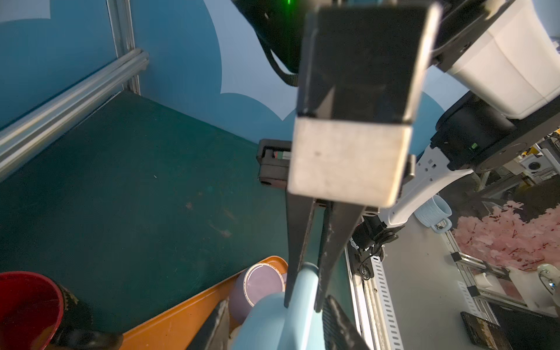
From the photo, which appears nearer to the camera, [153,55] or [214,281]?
[214,281]

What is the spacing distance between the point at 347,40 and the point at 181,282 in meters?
0.413

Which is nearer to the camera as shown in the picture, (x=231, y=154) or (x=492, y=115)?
(x=492, y=115)

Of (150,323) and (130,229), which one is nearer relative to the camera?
(150,323)

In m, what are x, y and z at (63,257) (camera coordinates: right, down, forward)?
(-0.346, 0.094, 0.318)

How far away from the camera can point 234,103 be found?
25.10 inches

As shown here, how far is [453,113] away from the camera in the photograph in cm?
33.2

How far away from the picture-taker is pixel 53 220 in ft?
1.119

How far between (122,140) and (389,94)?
0.602 metres

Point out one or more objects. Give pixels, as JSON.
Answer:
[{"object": "mug", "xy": [266, 321]}]

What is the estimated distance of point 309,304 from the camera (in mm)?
118

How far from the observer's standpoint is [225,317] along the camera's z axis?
0.270 feet

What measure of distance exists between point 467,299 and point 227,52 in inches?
40.85

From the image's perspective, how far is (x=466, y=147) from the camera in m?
0.308

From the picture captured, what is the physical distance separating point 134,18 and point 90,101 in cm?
24.6

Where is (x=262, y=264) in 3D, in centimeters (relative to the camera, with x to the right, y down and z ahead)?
(-2.4, 11.6, 34.7)

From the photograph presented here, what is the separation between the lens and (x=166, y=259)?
37.4 cm

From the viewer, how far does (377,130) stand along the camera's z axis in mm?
50
